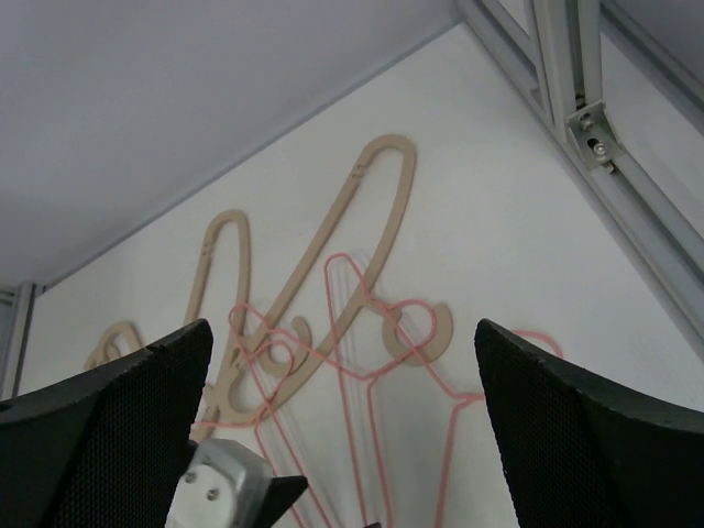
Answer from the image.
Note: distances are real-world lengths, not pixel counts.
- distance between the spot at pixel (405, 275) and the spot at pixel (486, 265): 9 centimeters
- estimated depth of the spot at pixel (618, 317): 38 centimeters
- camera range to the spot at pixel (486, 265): 46 centimeters
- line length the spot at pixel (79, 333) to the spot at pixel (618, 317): 84 centimeters
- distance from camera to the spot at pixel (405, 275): 50 centimeters
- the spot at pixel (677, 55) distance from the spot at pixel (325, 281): 46 centimeters
